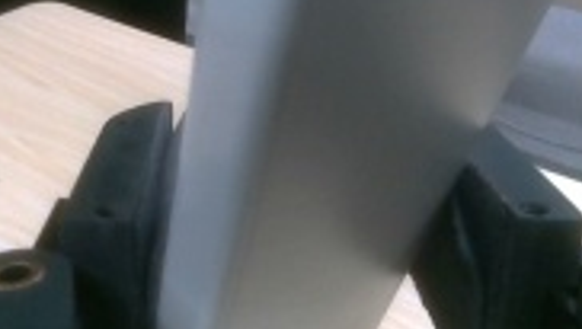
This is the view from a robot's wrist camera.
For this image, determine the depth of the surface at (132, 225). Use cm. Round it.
7
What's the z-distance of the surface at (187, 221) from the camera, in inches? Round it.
3
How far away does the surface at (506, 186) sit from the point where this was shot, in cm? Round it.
8
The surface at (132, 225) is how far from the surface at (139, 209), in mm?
3
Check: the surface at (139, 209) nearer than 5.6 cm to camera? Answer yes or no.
No.
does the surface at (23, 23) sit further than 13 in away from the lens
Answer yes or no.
Yes.
